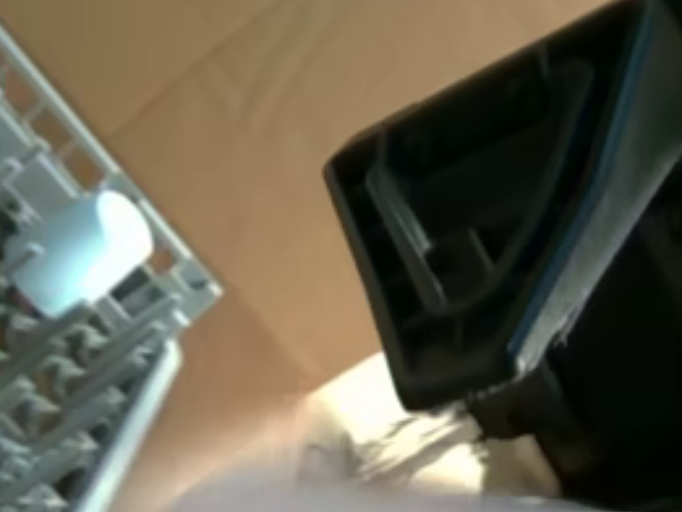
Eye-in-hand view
Find out if the spot at x=147, y=22 is farther than 500mm from the camera
yes
Which is closer to the camera if you compare the spot at x=327, y=66 and the spot at x=466, y=176?
spot at x=466, y=176
Estimate depth: the spot at x=335, y=24. Report lengths in mm. Number only.
907
At what distance from the camera does the spot at x=466, y=56 appear? Report lengths in mm. Number only.
917
Estimate, in the real 3D scene, the distance from the spot at x=335, y=24 to the spot at x=466, y=56. Report lengths in mm. Number only.
143
Any idea how far the spot at x=327, y=66 is from the spot at x=215, y=267? Report lengths in mm. Number only.
276
Estimate how far from the lens the spot at x=346, y=361 is. Report lengths in mm. Number only.
1080
i need the depth for the spot at x=215, y=267
Report lengths in mm. Number only.
1025
